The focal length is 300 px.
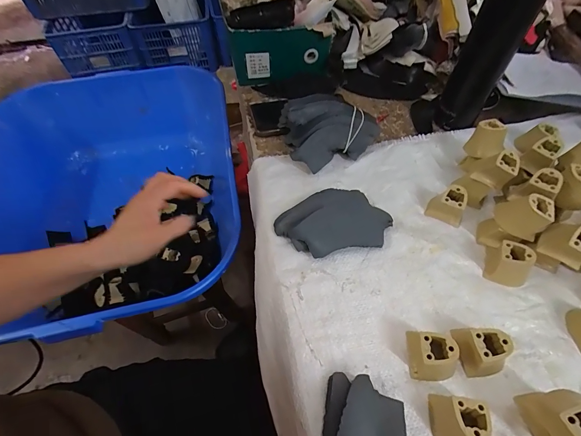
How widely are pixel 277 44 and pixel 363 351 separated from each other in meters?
0.50

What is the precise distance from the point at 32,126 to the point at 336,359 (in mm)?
819

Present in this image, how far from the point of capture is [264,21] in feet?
1.76

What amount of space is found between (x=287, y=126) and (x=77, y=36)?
1678mm

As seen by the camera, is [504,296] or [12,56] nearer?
[504,296]

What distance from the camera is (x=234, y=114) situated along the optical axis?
1156 millimetres

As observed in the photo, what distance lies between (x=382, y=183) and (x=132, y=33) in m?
1.69

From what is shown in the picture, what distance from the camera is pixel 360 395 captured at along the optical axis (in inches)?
10.30

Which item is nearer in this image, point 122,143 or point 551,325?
point 551,325

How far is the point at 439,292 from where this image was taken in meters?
0.34

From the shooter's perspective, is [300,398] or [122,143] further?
[122,143]

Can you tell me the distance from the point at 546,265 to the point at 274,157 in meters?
0.37

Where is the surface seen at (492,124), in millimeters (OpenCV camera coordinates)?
(272, -126, 407)

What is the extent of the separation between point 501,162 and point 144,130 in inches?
31.55

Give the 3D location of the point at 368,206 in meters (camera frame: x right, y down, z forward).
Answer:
(0.099, -0.014, 0.386)

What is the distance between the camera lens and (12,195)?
72.2 centimetres

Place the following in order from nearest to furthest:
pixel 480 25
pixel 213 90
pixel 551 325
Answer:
1. pixel 551 325
2. pixel 480 25
3. pixel 213 90

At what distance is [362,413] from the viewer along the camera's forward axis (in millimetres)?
253

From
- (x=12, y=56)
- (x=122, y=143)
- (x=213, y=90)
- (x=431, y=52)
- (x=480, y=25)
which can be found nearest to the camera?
(x=480, y=25)

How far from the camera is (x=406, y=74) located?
0.57 m

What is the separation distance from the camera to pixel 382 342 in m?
0.31

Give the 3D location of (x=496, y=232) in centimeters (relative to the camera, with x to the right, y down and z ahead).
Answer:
(24.3, 1.8, 35.8)

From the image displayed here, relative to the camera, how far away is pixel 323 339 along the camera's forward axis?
0.31m
